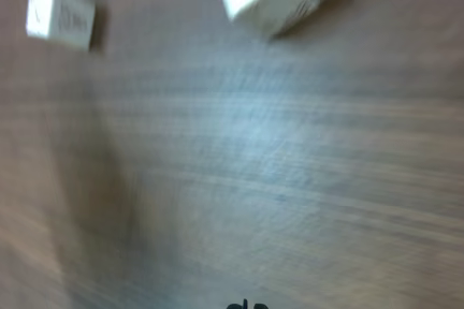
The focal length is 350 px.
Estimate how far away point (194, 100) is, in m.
0.192
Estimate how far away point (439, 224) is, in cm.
12.9
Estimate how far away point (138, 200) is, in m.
0.219
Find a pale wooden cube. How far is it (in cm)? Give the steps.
Position in the image: (59, 17)
Endpoints: (27, 24), (92, 24)
Size in the image = 92 - 27 = 65 px
Real size ~ 4.1 cm
Distance = focal length * real size / size in the image = 350 * 4.1 / 65 = 22.1 cm
